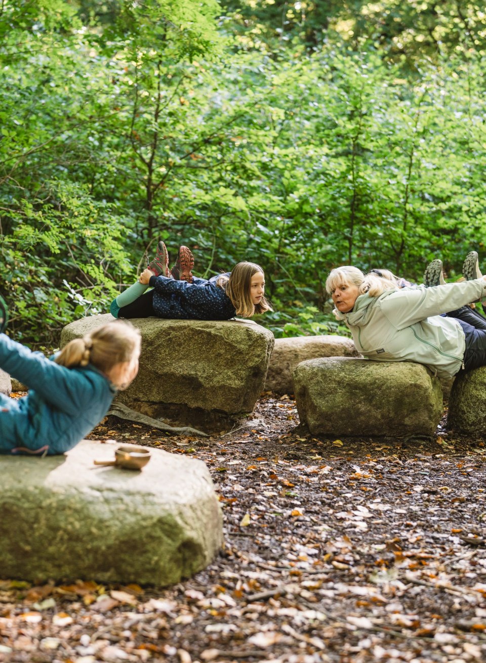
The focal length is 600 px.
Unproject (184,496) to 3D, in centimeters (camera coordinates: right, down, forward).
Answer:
(-27, 77, 280)

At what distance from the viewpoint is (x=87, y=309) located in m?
7.78

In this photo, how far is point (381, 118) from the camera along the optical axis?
34.8 ft

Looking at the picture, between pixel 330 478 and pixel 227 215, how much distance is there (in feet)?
19.8

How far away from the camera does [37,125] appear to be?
8.63 metres

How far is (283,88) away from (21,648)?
9.19 m

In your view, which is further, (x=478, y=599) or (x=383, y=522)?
(x=383, y=522)

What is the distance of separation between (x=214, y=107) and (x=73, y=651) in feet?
30.0

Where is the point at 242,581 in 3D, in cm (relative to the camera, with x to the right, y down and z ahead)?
(0, 119, 286)

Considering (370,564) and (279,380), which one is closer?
(370,564)

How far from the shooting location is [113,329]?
2992 mm

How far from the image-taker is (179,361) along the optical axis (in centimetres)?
546

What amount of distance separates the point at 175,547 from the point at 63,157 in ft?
22.8

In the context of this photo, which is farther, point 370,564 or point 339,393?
point 339,393

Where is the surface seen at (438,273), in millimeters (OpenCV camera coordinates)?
(1799, -537, 5555)

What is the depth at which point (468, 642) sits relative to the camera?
7.98ft

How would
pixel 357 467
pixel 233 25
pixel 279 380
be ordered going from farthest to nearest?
1. pixel 233 25
2. pixel 279 380
3. pixel 357 467

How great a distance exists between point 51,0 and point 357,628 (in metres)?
6.87

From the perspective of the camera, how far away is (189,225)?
991 cm

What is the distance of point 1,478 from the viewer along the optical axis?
2.74m

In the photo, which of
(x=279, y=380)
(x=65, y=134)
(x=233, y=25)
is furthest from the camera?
(x=233, y=25)

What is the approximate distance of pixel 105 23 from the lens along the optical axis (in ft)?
44.4

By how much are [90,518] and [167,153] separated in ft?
24.5
